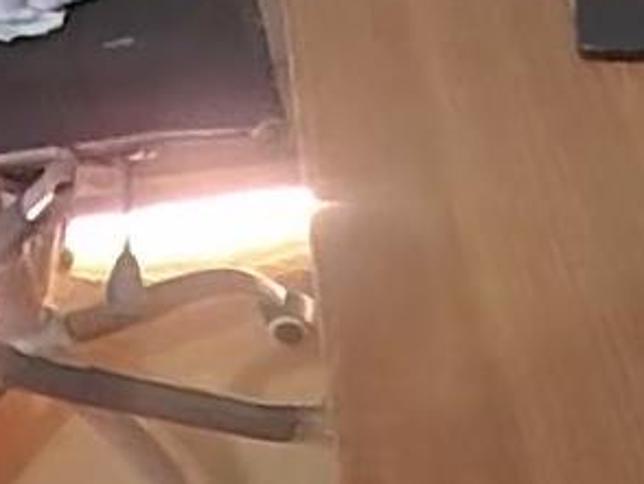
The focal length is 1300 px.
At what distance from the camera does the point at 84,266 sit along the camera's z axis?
165.1 cm

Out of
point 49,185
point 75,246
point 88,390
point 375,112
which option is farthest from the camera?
point 75,246

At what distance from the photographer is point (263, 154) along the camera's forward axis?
3.234 ft

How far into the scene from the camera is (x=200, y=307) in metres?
1.446

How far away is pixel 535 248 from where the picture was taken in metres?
0.513

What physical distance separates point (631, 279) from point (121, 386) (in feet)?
2.174

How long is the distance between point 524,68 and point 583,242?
12.1 centimetres

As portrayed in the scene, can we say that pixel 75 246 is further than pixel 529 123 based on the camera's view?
Yes

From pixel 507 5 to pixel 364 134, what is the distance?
106 millimetres

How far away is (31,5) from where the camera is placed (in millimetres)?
1107

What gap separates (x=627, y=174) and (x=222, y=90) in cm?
48.9

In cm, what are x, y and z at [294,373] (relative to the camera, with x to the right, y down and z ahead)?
(-3.0, 14.5, 146.0)

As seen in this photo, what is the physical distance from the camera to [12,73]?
1039mm

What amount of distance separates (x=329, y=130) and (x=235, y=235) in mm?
969

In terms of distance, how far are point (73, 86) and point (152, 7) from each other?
0.409 feet

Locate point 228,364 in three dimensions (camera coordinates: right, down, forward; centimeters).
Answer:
(-10.4, 13.7, 147.5)

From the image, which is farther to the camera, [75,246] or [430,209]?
[75,246]

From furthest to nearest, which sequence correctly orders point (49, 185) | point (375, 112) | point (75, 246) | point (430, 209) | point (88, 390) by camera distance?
1. point (75, 246)
2. point (88, 390)
3. point (49, 185)
4. point (375, 112)
5. point (430, 209)

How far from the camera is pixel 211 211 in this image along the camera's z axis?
1.562 metres

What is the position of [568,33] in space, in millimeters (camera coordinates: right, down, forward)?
(116, -98, 610)

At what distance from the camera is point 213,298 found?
1443mm

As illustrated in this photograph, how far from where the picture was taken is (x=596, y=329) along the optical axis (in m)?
0.475

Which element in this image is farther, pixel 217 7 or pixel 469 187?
pixel 217 7
